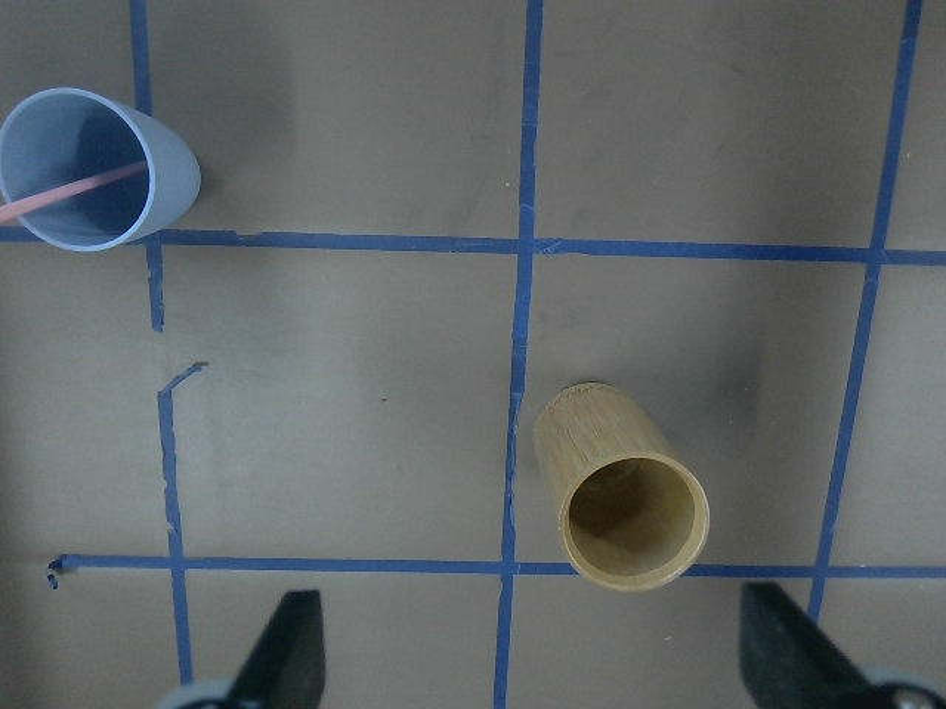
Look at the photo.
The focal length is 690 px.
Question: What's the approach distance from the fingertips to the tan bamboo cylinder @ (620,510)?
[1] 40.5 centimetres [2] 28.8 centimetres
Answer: 2

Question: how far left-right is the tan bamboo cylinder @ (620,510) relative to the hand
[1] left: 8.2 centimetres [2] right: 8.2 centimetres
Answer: 2

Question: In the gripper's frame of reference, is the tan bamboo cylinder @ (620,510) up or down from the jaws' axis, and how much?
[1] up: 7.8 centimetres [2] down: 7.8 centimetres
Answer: 2

